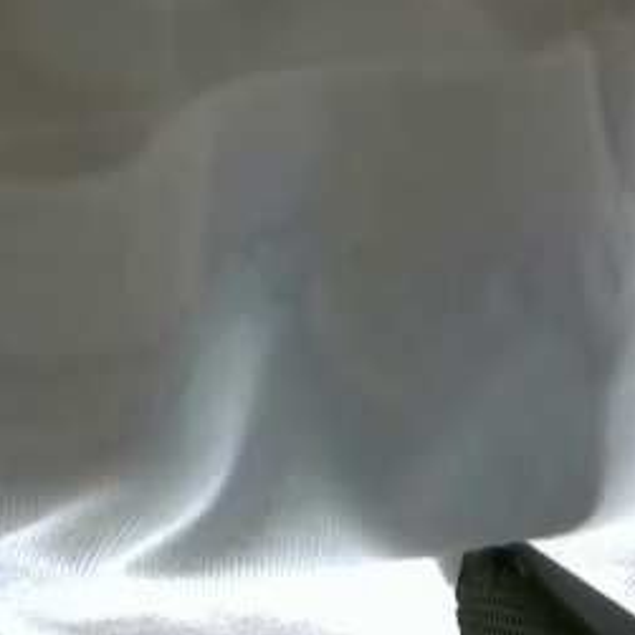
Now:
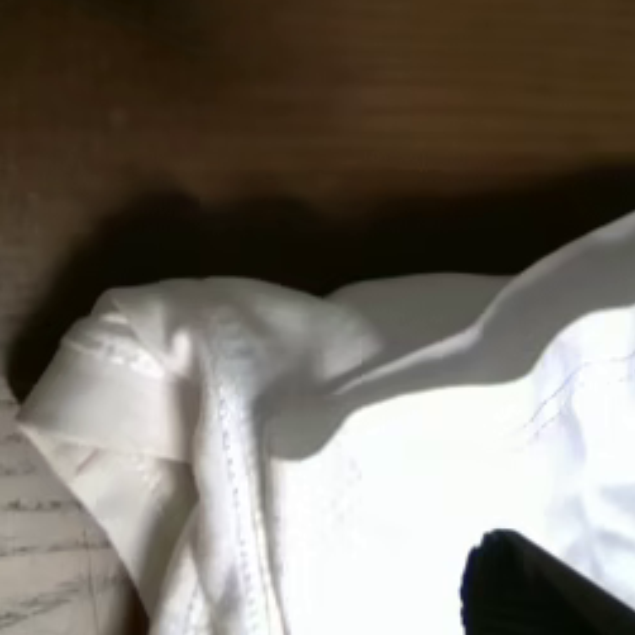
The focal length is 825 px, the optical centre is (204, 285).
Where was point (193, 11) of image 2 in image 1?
out of view
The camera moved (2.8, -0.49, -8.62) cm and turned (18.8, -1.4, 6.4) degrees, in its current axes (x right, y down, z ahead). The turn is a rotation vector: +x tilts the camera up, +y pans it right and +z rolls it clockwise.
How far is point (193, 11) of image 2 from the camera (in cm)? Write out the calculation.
Match in image 1: out of view, so can't triangulate
Depth: about 16.1 cm
